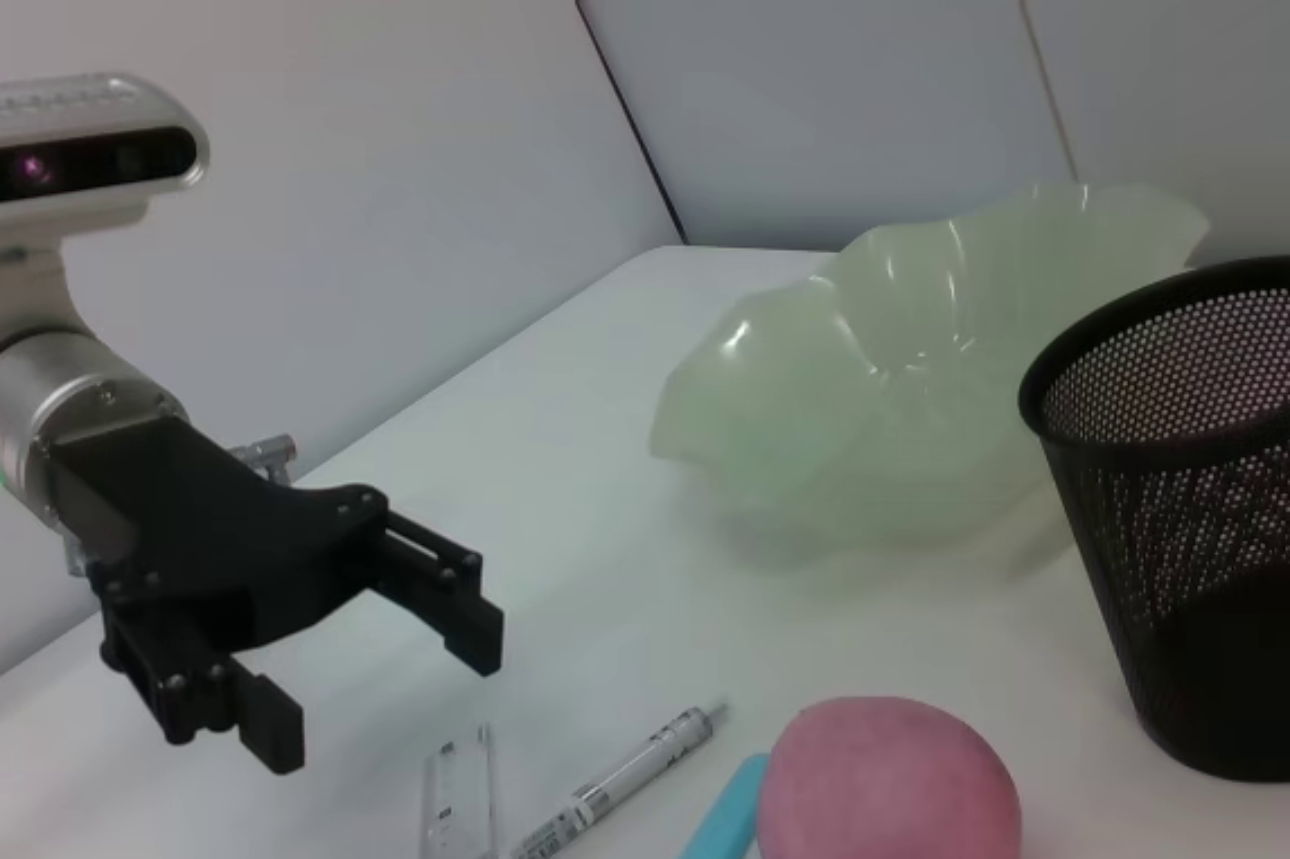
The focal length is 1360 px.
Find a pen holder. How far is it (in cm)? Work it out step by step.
Position in the image: (1155, 404)
Endpoints: (1156, 285), (1156, 740)
Size in pixels = 740 - 285 = 455 px
True size: about 11.9 cm
Depth = focal length * true size / size in pixels = 1360 * 11.9 / 455 = 35.6 cm
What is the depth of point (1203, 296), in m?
0.35
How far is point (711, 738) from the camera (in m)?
0.46
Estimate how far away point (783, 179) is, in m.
0.84
